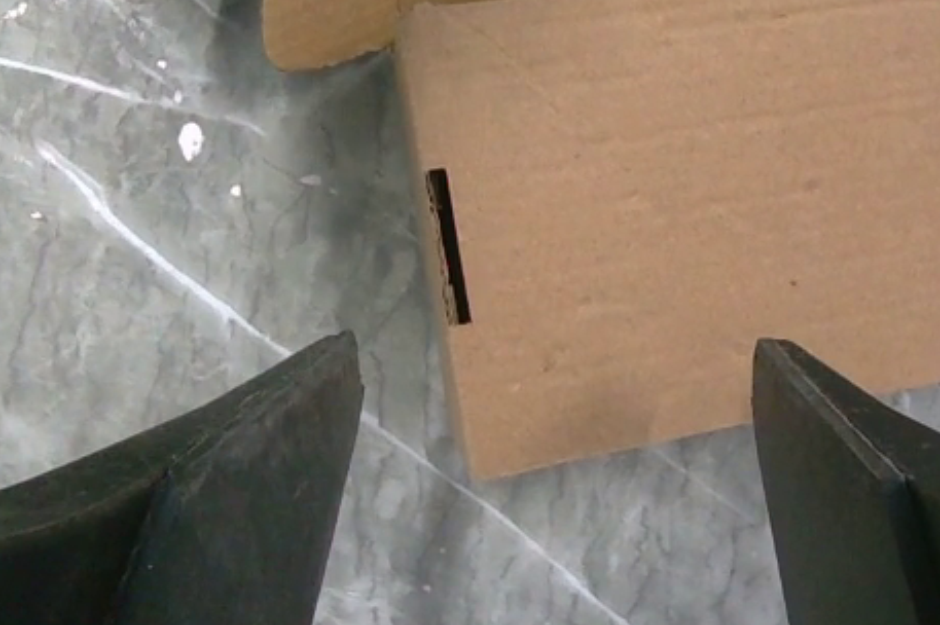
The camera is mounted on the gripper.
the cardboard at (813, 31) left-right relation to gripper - Right.
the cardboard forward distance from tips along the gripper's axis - 69 millimeters.
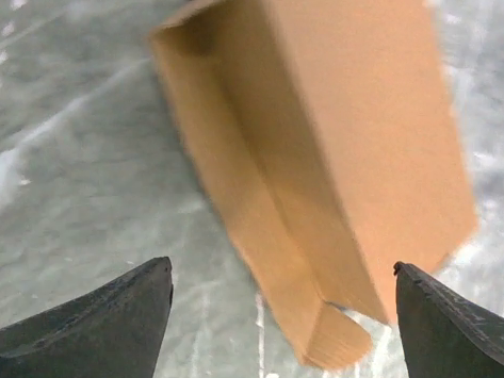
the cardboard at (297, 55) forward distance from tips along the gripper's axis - 75 millimeters.
